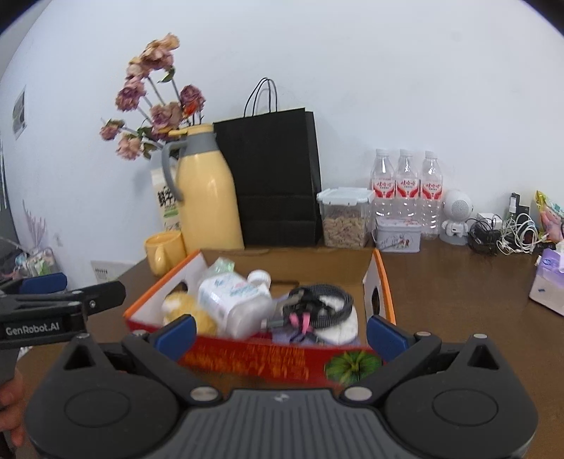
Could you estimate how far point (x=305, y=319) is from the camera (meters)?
Approx. 0.281 m
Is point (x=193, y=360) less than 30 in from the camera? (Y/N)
Y
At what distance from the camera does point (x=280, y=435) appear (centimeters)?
Approx. 4.3 cm
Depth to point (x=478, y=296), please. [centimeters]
Approx. 36.2 cm
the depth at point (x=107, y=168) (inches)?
Approx. 34.5 in
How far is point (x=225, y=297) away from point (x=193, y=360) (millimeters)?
Approx. 91 mm
